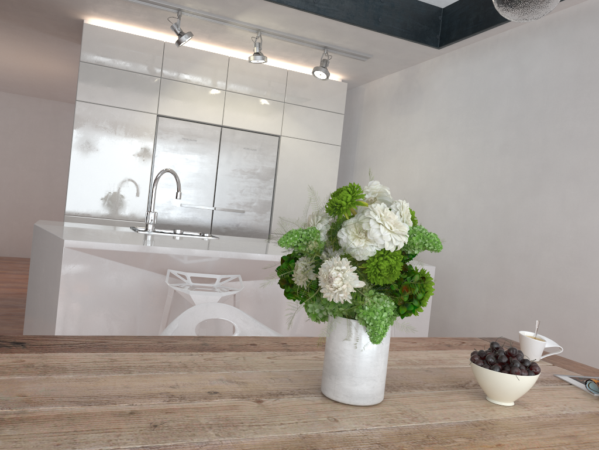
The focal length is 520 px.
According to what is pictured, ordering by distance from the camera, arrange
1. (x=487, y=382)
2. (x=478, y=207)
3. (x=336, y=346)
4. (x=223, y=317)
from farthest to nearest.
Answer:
1. (x=478, y=207)
2. (x=223, y=317)
3. (x=487, y=382)
4. (x=336, y=346)

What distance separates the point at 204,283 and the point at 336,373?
6.07 ft

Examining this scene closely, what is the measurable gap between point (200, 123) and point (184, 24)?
84cm

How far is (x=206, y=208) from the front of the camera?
454cm

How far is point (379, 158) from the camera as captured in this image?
16.1 feet

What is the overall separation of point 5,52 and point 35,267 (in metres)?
3.93

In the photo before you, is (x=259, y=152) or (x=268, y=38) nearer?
(x=268, y=38)

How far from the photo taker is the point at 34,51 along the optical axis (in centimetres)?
540

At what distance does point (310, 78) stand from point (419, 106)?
1.12 meters

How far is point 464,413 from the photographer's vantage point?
40.9 inches

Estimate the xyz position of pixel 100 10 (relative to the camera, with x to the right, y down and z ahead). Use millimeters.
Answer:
(-1531, -1648, 3987)

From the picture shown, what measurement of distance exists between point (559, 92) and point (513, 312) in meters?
1.37

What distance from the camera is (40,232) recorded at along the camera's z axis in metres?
2.69

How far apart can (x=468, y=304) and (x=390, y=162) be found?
5.24 ft

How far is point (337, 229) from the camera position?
946 mm

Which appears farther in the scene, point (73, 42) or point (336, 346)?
point (73, 42)

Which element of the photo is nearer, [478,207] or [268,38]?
[478,207]

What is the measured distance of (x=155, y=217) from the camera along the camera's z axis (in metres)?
3.08

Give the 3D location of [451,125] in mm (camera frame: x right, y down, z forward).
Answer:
(1172, -762, 3989)

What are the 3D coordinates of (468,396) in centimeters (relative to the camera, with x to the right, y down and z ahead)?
(37, 38, 115)

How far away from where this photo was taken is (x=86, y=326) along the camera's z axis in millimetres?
2476

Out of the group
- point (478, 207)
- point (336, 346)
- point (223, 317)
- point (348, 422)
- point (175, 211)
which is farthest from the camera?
point (175, 211)

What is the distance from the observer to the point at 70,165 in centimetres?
414
